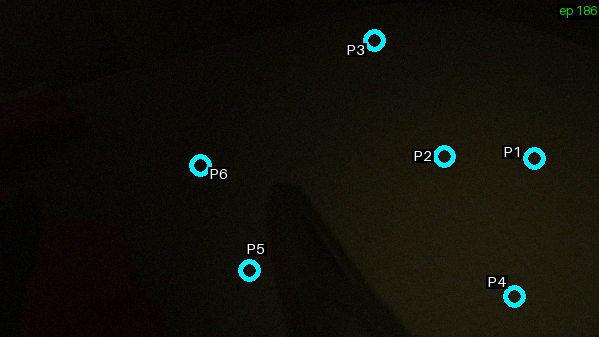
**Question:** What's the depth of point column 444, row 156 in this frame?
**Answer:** 30.8 centimetres from the camera.

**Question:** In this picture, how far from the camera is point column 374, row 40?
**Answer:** 44.1 centimetres.

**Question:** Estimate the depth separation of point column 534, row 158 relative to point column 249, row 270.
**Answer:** Roughly 4.6 centimetres farther from the camera.

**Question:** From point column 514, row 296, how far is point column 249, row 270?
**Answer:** Straight line: 9.7 centimetres.

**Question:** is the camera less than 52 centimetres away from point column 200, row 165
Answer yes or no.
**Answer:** Yes.

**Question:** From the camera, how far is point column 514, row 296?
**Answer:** 23.9 centimetres from the camera.

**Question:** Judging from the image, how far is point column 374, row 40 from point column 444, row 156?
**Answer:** About 15.9 centimetres, straight-line.

